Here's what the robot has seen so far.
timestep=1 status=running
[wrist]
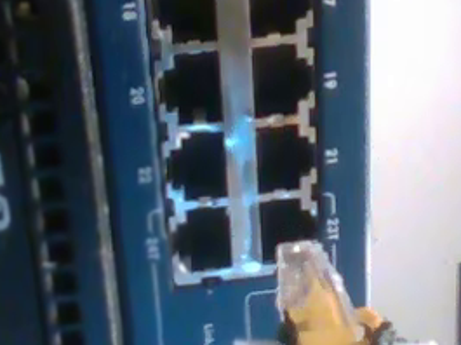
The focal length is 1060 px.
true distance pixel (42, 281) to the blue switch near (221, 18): 2.0 inches
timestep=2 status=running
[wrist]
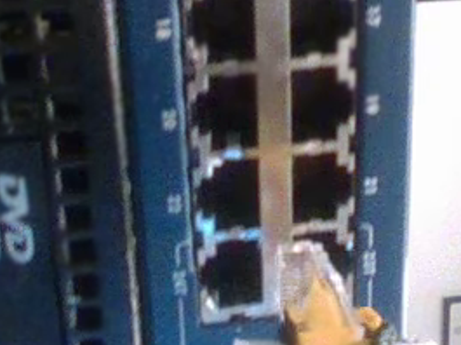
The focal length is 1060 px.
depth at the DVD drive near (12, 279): 6.2 inches
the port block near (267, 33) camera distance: 6.1 inches
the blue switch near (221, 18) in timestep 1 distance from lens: 6.5 inches
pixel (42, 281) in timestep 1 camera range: 6.7 inches
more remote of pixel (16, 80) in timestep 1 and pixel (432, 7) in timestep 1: pixel (432, 7) in timestep 1
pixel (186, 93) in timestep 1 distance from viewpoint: 6.7 inches
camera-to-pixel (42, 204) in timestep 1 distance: 6.5 inches
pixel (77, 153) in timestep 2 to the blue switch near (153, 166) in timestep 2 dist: 0.6 inches
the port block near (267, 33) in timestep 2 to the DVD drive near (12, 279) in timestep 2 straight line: 2.0 inches
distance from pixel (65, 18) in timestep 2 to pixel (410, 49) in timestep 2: 2.0 inches
